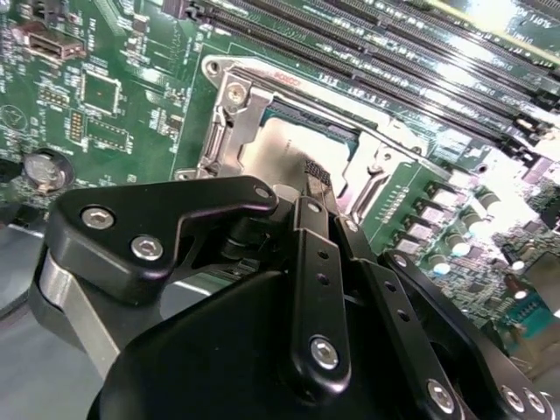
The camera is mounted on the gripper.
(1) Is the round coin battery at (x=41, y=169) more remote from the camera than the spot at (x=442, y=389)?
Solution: yes
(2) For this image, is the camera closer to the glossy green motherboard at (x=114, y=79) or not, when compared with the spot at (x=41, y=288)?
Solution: no
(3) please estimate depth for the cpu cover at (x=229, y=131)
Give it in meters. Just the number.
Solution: 0.150
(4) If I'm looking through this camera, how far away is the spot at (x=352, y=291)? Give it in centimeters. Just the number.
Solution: 10.1
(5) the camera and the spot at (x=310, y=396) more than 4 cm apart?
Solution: yes
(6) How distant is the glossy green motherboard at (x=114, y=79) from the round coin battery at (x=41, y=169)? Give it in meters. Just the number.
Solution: 0.063
